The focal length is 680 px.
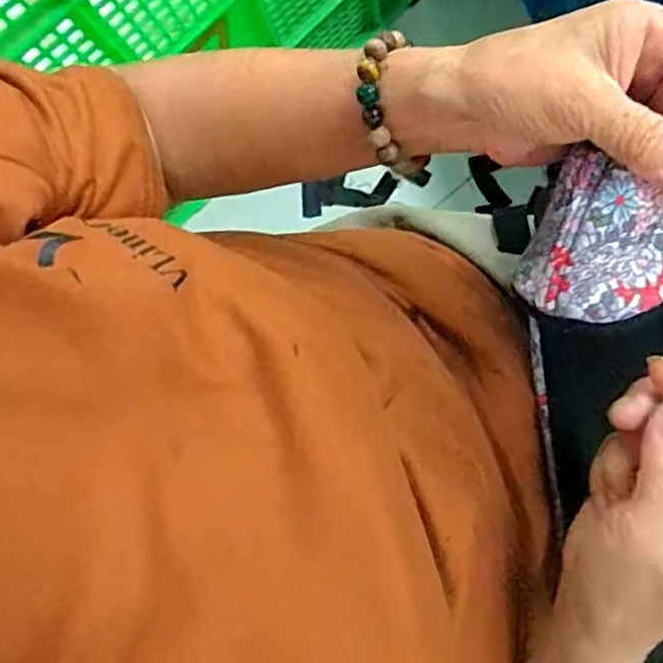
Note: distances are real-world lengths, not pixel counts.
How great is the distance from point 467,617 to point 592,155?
0.633 feet

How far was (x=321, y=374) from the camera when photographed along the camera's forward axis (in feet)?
0.81

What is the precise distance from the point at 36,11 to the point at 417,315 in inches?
15.15

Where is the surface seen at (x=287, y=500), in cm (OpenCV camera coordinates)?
(-1.3, 5.4, 24.0)

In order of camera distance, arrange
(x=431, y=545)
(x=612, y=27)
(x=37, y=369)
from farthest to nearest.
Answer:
(x=431, y=545) > (x=612, y=27) > (x=37, y=369)

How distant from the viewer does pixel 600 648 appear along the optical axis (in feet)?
0.90

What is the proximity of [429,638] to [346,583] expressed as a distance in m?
0.04

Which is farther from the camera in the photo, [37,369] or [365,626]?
[365,626]

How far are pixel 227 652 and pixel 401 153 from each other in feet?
0.65

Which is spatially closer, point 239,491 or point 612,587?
point 239,491

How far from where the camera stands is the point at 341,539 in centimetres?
24.7

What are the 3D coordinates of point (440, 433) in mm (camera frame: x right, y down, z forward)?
(50, 44, 308)

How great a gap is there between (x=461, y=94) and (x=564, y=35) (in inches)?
1.78

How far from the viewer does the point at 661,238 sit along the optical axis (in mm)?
258

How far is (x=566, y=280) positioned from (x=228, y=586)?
15.9 cm

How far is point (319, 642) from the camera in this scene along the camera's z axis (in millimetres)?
239

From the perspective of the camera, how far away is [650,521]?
24.6cm

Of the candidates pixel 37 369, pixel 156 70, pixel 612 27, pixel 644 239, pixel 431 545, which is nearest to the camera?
pixel 37 369

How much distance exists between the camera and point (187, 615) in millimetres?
223

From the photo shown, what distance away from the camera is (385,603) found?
0.822 feet

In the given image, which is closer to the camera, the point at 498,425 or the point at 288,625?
the point at 288,625

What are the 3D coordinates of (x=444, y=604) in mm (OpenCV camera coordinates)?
(46, 104, 278)

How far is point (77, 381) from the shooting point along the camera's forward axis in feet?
0.70
